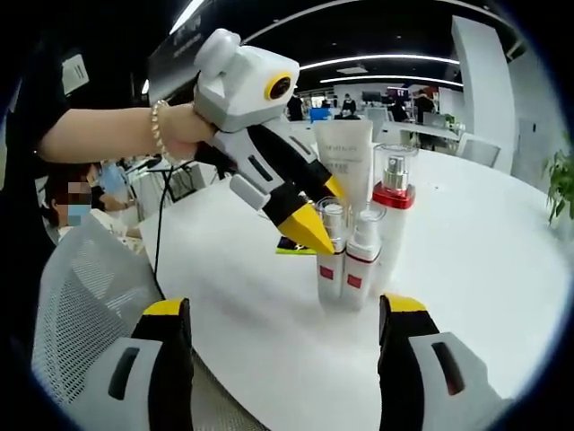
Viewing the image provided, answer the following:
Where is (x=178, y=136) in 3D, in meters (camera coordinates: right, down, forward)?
(-0.097, -0.074, 0.145)

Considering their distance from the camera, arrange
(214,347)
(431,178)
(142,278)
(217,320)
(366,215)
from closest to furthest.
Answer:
(366,215), (214,347), (217,320), (142,278), (431,178)

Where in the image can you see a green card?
[291,244]

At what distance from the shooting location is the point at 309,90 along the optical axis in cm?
453.4

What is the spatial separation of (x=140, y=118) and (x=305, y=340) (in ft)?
0.940

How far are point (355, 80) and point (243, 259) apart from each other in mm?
5494

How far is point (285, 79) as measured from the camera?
4.54 inches

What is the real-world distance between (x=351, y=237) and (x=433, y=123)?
12.308 feet

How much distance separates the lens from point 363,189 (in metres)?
0.171

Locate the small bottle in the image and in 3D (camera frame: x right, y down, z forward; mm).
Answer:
(330,265), at (44, 46, 172)

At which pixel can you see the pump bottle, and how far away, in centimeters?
(395,184), 14.0 centimeters

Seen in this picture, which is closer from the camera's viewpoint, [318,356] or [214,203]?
[318,356]

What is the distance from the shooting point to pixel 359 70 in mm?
3617

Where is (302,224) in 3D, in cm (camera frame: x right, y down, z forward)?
(1.4, 0.5, 13.8)

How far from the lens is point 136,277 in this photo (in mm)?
252

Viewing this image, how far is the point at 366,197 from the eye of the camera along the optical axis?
0.174 meters

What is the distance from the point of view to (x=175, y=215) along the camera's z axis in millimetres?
497

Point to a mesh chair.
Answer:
(81, 296)

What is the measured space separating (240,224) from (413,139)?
123.28 inches

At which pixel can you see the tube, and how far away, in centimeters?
(345,157), 16.8 centimeters

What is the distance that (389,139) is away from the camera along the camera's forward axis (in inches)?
73.40

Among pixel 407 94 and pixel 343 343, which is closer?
pixel 343 343
